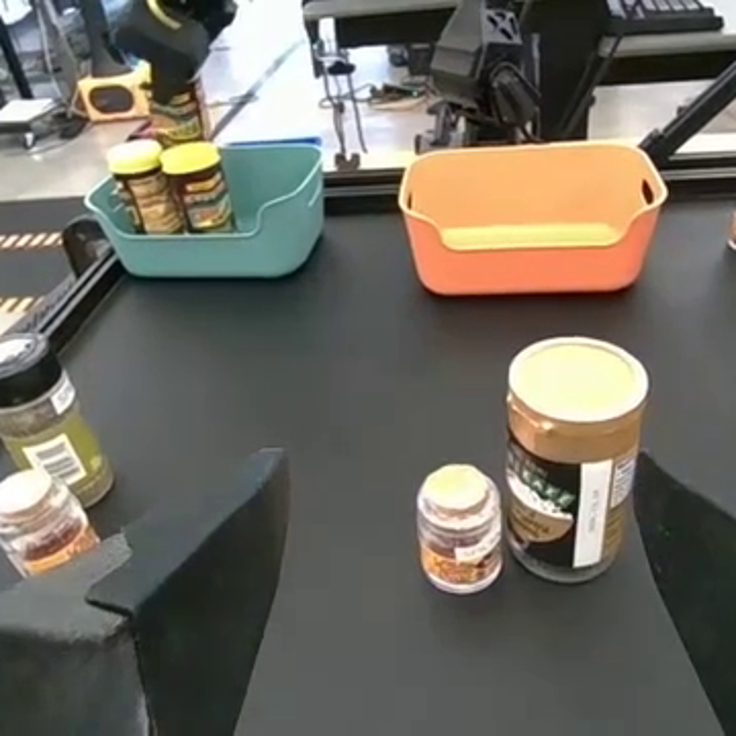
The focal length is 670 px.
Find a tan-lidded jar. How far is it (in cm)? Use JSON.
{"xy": [577, 454], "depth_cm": 27.9}
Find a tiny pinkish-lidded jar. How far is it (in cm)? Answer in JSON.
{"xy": [458, 526], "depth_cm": 30.8}
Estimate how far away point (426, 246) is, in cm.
53.6
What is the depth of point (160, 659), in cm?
6.3
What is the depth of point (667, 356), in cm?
47.6
